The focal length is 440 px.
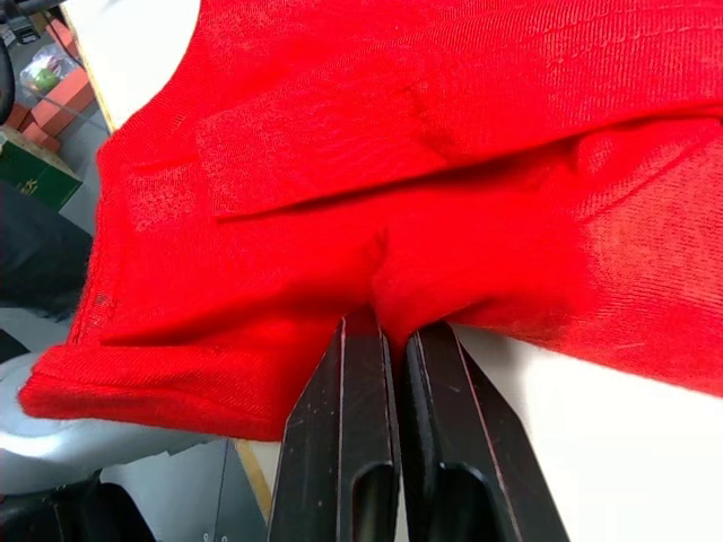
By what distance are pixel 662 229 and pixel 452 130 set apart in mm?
43

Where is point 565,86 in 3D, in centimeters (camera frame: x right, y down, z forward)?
(3.8, -3.4, 8.3)

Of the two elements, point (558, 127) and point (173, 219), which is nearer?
point (558, 127)

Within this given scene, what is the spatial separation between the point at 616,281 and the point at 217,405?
0.082 metres

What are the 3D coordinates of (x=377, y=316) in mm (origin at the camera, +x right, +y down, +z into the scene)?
(3, 9, 78)

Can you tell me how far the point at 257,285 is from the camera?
0.097m

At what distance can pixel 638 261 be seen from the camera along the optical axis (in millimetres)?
81

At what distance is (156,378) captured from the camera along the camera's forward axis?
3.62 inches

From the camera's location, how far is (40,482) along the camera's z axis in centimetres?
26.3

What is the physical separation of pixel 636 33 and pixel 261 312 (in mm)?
92

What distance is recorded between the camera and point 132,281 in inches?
4.41

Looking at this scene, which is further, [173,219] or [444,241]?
[173,219]

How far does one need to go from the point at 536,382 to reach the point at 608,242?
35mm

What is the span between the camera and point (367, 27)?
104 mm

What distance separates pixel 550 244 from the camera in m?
0.080

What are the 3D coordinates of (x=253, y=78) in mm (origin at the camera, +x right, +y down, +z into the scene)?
(-28, -50, 116)

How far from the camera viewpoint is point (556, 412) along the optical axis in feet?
0.310

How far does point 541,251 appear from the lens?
80 millimetres

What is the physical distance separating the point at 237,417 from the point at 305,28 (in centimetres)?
9.6

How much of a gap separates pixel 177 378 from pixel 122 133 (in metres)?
0.079
